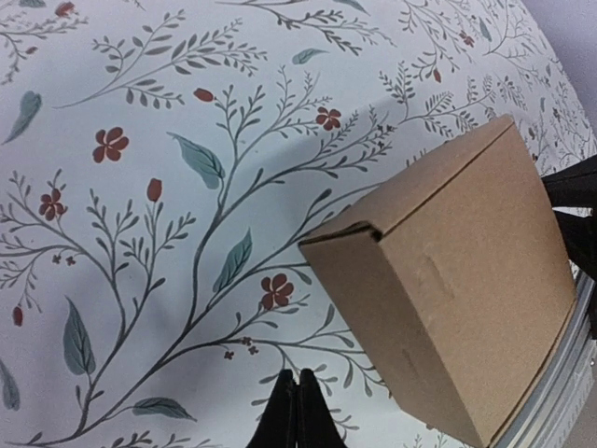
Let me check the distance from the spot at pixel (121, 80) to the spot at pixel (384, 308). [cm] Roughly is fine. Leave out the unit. 15
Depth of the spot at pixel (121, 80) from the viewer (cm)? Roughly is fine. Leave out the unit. 12
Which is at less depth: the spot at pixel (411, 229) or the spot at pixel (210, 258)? spot at pixel (411, 229)
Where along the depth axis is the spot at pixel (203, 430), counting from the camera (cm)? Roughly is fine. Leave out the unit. 11
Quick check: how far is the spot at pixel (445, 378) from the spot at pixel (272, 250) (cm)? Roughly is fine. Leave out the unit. 9
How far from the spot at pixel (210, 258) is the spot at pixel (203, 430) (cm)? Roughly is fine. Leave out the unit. 8
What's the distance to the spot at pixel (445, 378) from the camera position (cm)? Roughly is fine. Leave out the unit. 9
